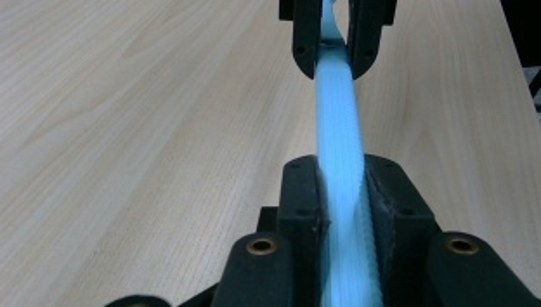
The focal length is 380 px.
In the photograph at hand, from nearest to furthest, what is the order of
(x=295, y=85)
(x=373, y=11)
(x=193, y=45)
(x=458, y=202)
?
1. (x=373, y=11)
2. (x=458, y=202)
3. (x=295, y=85)
4. (x=193, y=45)

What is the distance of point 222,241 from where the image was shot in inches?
6.07

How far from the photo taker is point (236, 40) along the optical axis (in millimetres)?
268

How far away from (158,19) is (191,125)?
13.0cm

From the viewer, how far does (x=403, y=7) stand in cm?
29.3

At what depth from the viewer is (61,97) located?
23.0cm

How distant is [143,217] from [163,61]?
0.404 ft

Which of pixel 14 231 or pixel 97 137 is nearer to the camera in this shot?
pixel 14 231

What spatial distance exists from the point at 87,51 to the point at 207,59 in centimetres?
8.4

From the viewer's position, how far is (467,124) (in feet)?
0.641

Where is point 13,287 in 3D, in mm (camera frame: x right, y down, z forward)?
(-94, 49, 148)

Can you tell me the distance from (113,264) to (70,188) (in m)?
0.050

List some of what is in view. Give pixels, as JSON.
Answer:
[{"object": "slim light-blue plastic stick", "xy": [340, 160]}]

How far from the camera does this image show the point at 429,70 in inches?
9.14

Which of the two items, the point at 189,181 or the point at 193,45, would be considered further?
the point at 193,45

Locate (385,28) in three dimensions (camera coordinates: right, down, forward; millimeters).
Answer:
(85, -92, 271)

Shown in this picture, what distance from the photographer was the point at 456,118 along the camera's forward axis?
0.652 ft

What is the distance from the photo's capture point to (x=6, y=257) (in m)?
0.157
